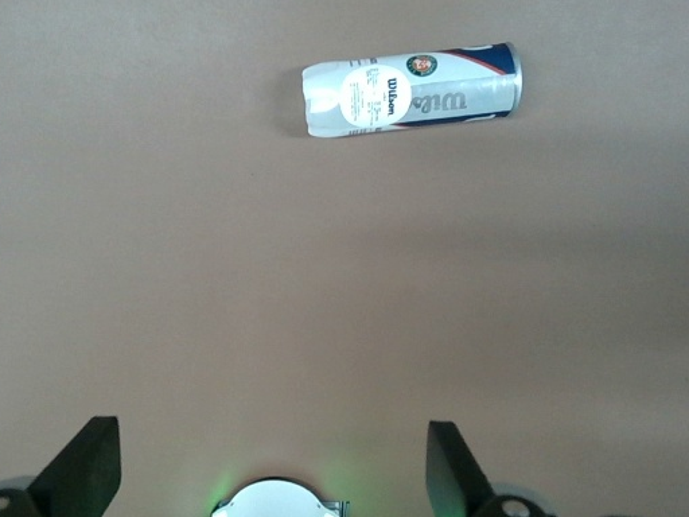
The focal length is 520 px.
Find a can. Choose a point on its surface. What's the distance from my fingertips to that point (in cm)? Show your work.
Where the fingertips would meet: at (274, 450), depth ~ 16.4 cm
Can: at (459, 85), depth ~ 50.9 cm
Ahead = object depth - fingertip depth = 50.9 - 16.4 = 34.5 cm
Right of the fingertips ~ 16.0 cm
Down from the fingertips ~ -22.7 cm
Total distance = sqrt(ahead**2 + right**2 + down**2) = sqrt(34.5**2 + 16.0**2 + (-22.7)**2) = 44.3 cm
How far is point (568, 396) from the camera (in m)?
0.701
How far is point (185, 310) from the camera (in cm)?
66.5
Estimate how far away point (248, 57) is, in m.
0.567
